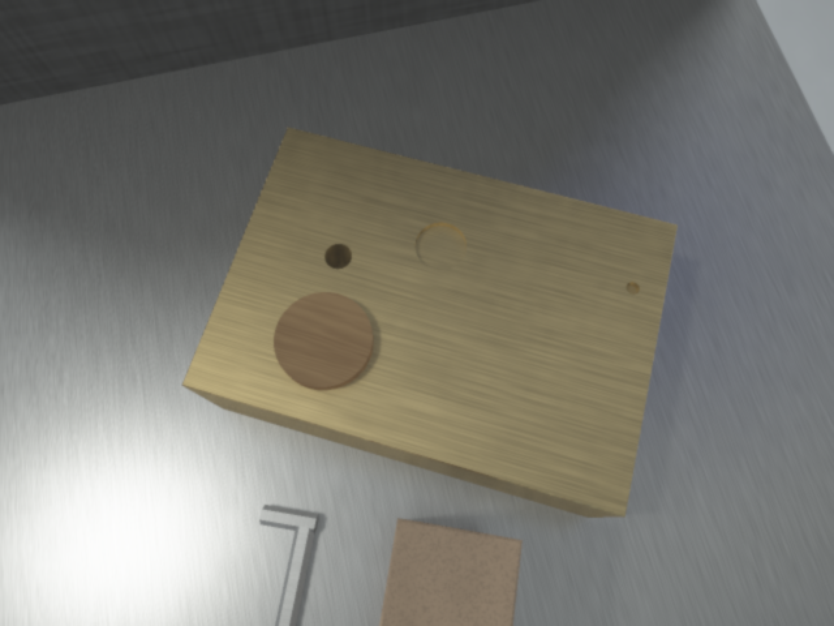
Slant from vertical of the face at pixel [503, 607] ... 90 degrees
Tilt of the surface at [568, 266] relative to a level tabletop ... 0 degrees
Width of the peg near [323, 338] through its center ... 4 cm
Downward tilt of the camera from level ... 72 degrees
